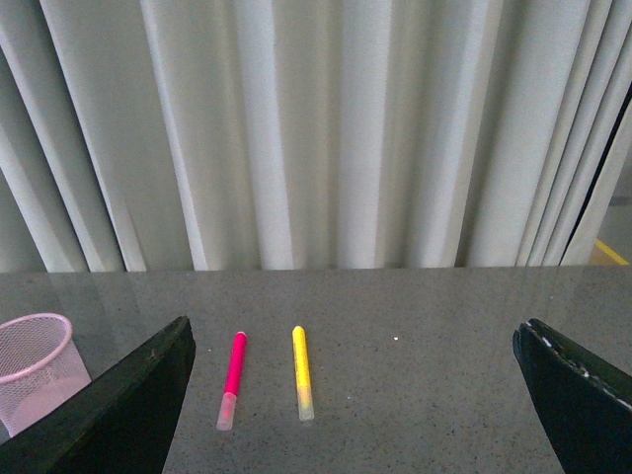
> Please report the distance between the lens and the white curtain @ (346, 127). No need to be exact.
Around 59 centimetres.
> Let me check the distance from the surface at (552, 342) to the white curtain @ (346, 127). No need to be exact.
Around 54 centimetres.
> Of the surface at (552, 342) and the surface at (463, 164), which is a longer way from the camera?
The surface at (463, 164).
> Please tell me the depth of the surface at (345, 221) as seen from the camera. No need to be exact.
Around 67 centimetres.
